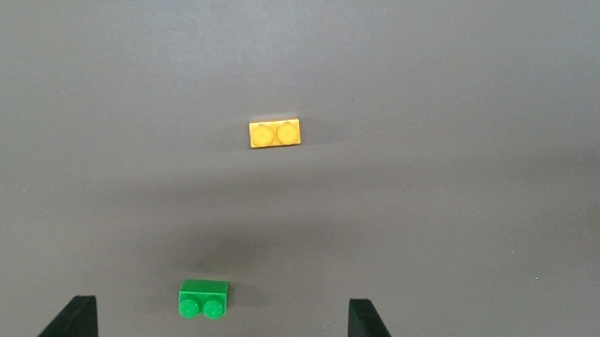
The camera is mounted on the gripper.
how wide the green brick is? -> 42 millimetres
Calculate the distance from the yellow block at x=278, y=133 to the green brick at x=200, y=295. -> 237 millimetres
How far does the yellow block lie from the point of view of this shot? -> 529 millimetres
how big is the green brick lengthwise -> 62 millimetres
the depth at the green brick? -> 559 millimetres
